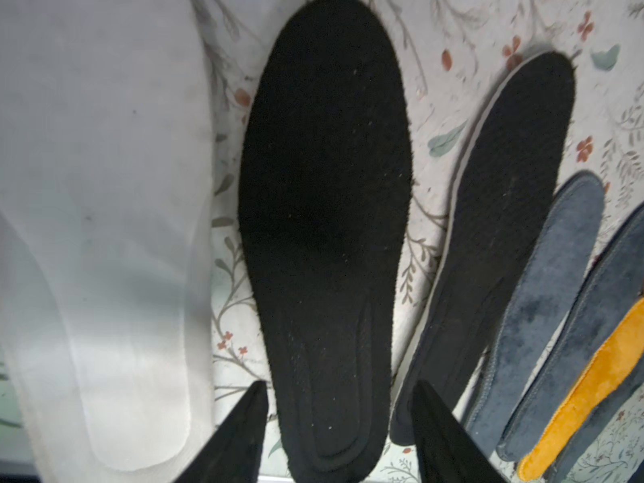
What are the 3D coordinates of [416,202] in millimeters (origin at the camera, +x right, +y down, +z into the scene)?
(50, -19, 140)

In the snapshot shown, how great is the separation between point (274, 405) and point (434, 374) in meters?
0.106

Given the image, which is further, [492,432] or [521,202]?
[492,432]

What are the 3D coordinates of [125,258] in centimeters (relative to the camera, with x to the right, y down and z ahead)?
(-6.9, 0.6, 10.0)

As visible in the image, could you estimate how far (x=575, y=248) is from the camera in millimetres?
188

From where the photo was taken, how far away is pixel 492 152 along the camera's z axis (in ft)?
0.460

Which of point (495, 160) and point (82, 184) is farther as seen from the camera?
point (495, 160)

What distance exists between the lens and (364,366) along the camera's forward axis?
15.3 centimetres

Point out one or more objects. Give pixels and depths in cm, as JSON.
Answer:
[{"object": "black insole", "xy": [324, 188], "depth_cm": 11.7}]

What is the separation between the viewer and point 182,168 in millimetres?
100

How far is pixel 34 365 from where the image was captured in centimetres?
10.2

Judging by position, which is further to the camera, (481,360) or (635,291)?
(635,291)

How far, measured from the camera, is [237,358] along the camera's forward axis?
0.135m

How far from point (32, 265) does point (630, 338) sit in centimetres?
45.9

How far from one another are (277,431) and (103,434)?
8.3cm

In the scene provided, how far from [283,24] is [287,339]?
12.4 cm

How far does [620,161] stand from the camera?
7.26 inches

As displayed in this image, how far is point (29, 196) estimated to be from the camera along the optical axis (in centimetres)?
8.8
